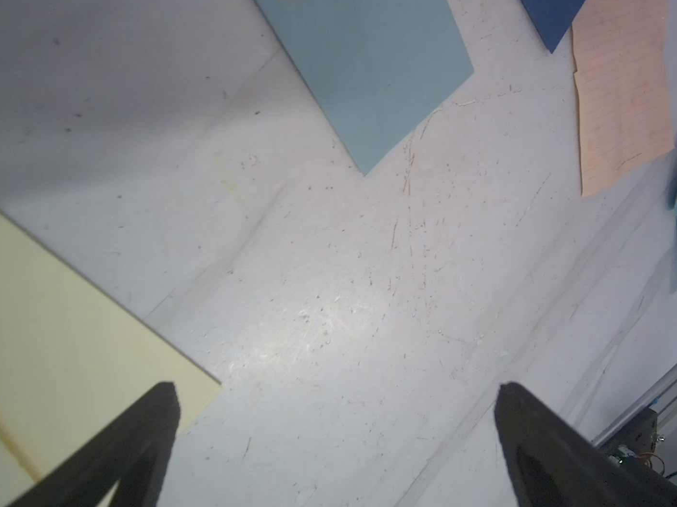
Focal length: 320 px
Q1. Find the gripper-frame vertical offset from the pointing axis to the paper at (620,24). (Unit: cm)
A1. Up: 10.2 centimetres.

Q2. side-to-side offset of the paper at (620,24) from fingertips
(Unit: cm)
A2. Right: 24.9 centimetres.

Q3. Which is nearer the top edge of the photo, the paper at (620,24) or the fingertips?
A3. The paper at (620,24).

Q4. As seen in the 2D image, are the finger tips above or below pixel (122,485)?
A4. Above.

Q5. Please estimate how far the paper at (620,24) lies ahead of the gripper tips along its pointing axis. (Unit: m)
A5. Approx. 0.269 metres.

